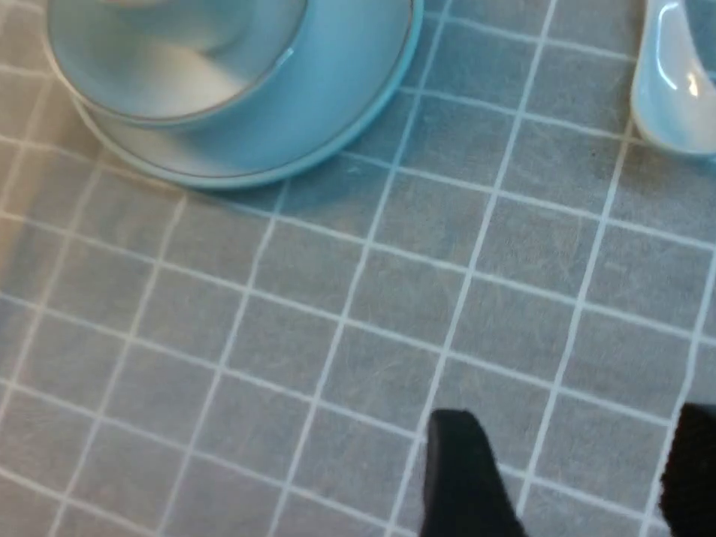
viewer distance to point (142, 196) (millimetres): 343
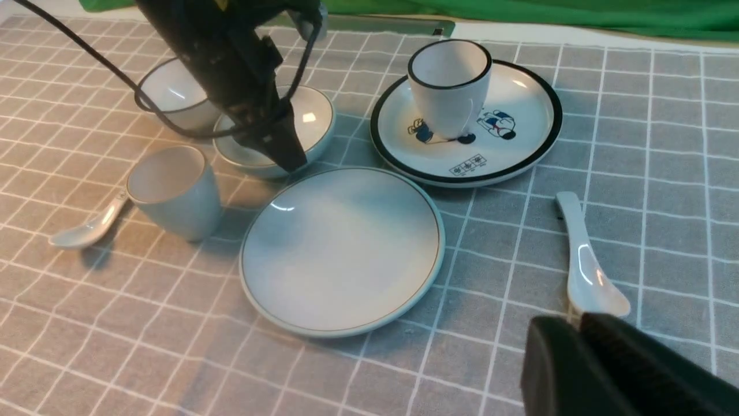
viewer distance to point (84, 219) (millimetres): 554
